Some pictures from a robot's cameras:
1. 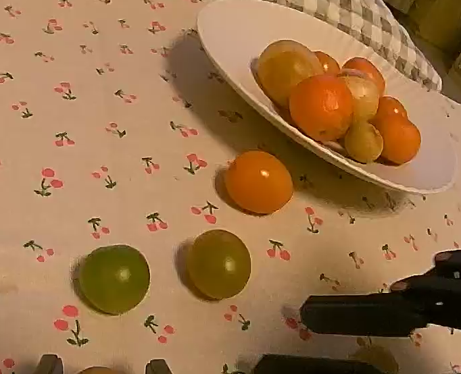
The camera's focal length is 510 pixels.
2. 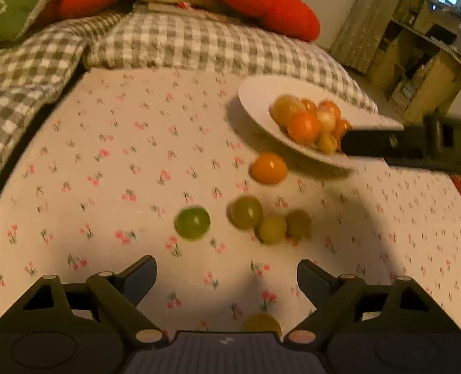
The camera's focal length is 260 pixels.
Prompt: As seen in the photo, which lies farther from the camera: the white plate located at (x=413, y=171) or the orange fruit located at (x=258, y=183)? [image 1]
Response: The white plate, it's more distant.

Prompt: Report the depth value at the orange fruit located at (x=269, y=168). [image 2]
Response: 26.0 cm from the camera.

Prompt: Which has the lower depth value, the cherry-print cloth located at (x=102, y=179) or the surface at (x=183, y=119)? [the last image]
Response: The cherry-print cloth located at (x=102, y=179) is closer to the camera.

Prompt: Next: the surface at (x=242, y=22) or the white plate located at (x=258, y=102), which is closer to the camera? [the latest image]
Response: The white plate located at (x=258, y=102) is in front.

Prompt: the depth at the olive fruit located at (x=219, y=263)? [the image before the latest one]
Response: Maybe 21.1 cm.

